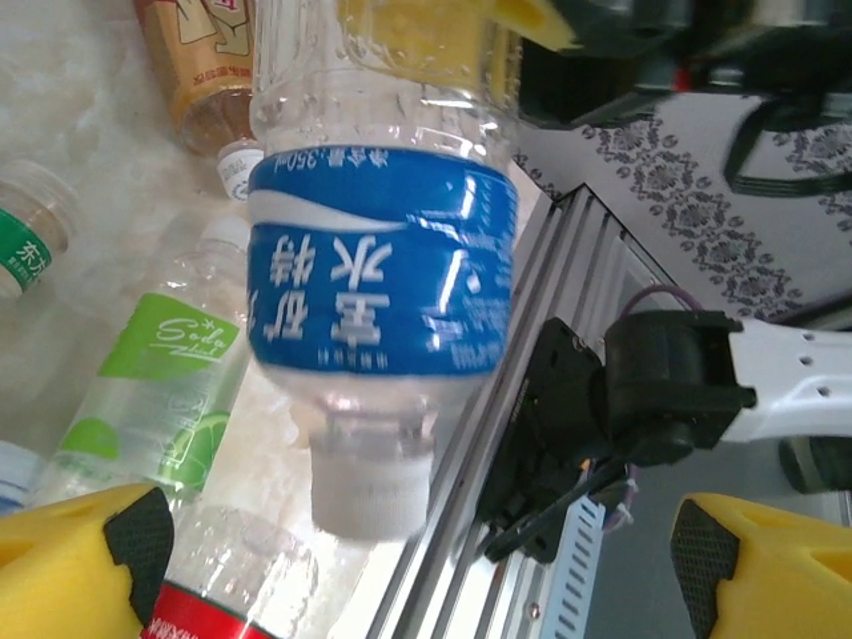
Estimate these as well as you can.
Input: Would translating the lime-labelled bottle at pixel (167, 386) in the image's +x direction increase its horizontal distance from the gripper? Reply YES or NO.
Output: NO
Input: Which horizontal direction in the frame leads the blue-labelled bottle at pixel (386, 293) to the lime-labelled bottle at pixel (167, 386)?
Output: left
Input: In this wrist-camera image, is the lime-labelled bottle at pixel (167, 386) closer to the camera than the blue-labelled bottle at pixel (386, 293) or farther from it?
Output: farther
